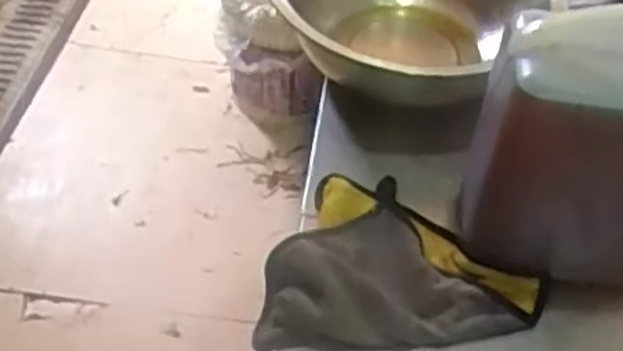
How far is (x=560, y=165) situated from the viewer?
2.195 ft

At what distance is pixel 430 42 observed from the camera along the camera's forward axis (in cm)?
99.1

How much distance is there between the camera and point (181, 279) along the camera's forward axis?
1.699 metres

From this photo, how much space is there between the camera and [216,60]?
6.350ft

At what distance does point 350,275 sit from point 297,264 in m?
0.048

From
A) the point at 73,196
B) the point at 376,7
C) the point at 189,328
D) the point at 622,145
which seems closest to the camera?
the point at 622,145

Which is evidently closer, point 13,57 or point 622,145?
point 622,145

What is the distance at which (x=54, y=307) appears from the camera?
1.602m

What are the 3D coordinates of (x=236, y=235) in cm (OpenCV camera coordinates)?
(-16.0, 12.9, 173.7)

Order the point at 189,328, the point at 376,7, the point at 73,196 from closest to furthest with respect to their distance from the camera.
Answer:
the point at 376,7
the point at 189,328
the point at 73,196

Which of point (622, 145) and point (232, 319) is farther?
point (232, 319)

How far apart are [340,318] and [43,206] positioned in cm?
121.0

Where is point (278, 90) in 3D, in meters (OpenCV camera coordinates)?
(-0.076, -0.195, 1.838)

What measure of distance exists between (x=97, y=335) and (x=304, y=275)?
100.2 centimetres

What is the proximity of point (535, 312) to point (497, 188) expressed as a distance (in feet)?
0.395

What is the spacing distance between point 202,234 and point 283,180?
22.0 centimetres

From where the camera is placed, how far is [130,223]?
1.749 meters

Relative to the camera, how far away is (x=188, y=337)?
158.7 centimetres

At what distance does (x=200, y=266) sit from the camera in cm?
172.2

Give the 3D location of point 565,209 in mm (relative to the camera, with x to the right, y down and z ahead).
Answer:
(225, 30, 702)

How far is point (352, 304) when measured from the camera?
0.696m

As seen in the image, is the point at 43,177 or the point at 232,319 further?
the point at 43,177

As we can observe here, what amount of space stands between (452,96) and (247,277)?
947mm
